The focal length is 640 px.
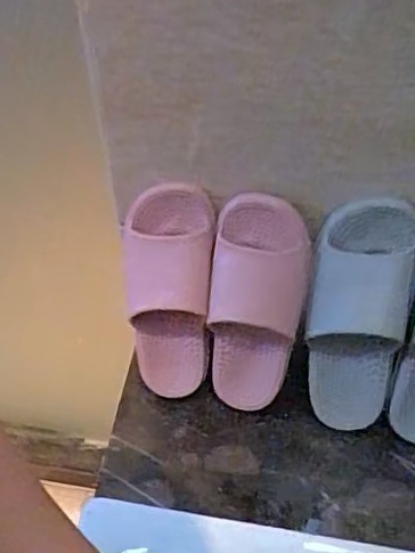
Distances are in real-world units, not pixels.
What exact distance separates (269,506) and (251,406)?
0.396ft

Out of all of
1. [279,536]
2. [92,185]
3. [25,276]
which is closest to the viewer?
[279,536]

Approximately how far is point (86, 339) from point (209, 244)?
0.620 ft

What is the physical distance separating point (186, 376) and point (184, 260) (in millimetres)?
155

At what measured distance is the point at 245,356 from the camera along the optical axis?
73.1 centimetres

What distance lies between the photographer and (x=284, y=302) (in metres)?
0.676

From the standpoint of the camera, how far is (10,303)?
0.739 meters

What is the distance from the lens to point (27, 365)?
30.52 inches

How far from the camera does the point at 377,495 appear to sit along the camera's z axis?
717 mm

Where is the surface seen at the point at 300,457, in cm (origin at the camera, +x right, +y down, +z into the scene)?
(11.0, 21.4, 74.8)

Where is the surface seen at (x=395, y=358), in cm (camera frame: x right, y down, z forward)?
(20.6, 9.2, 72.2)

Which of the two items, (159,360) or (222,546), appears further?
(159,360)

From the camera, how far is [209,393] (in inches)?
30.47

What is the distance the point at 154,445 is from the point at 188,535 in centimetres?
20.7

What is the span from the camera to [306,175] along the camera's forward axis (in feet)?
2.238

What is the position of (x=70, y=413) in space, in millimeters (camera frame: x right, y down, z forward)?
(-177, 176, 798)

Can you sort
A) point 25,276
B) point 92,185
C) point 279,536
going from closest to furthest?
point 279,536, point 92,185, point 25,276

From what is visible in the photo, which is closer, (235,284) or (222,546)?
(222,546)

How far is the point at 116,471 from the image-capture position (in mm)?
733

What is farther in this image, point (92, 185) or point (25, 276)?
point (25, 276)

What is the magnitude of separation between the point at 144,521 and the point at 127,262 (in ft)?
0.900

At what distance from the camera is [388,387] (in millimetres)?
740

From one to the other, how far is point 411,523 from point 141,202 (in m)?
0.463
